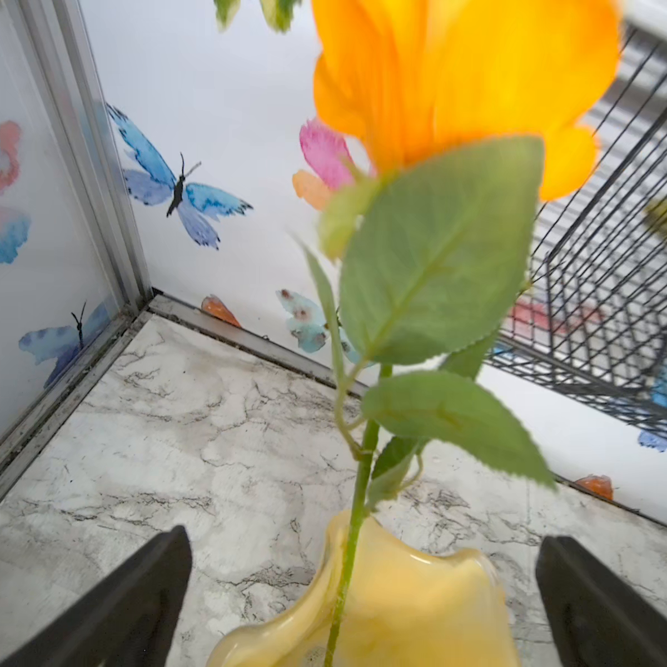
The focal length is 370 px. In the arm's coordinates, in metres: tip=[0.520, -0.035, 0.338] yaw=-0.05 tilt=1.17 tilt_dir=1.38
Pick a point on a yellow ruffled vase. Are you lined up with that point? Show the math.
Yellow ruffled vase: at (424, 605)
Where the gripper would land if lowered straight down: (300, 597)
Error right in the image ≈ 0.062 m
Error up in the image ≈ -0.001 m
Image right, in the arm's axes = (cos(yaw), sin(yaw)) = (cos(-0.05), sin(-0.05)) = (0.999, -0.050)
Image up, in the arm's axes = (-sin(yaw), cos(yaw)) = (0.050, 0.999)
Move = error right × image right + error up × image up = 0.062 × (0.999, -0.050) + (-0.001) × (0.050, 0.999) = (0.062, -0.004) m
New position = tip + move = (0.520, -0.035) + (0.062, -0.004) = (0.582, -0.039) m
Length of the move = √(0.062² + (-0.004)²) = 0.062 m
Lined up (within 0.02 m)? 0.062 ≥ 0.02, so no
